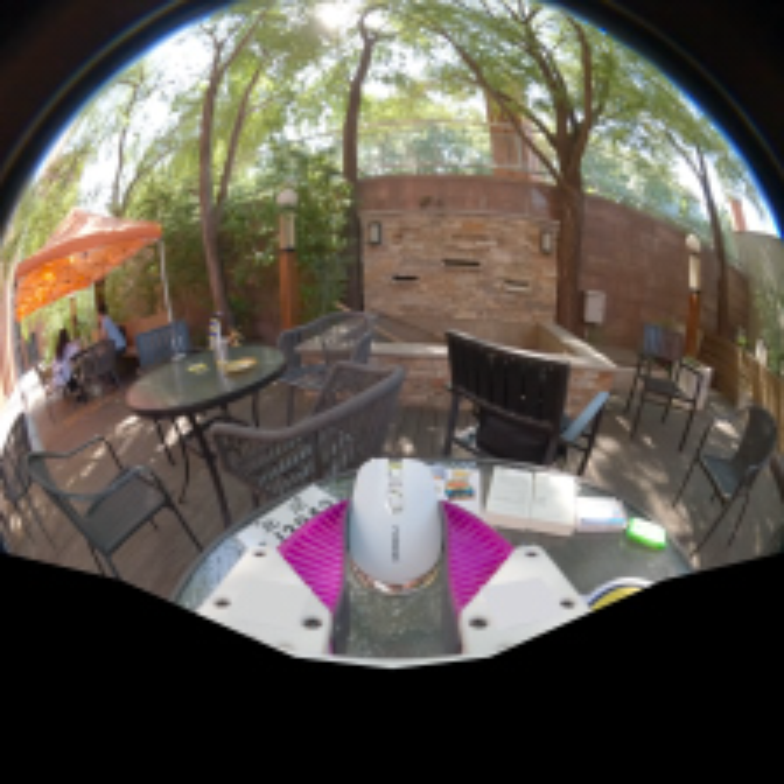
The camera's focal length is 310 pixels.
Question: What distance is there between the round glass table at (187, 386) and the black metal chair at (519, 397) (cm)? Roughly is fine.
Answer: 119

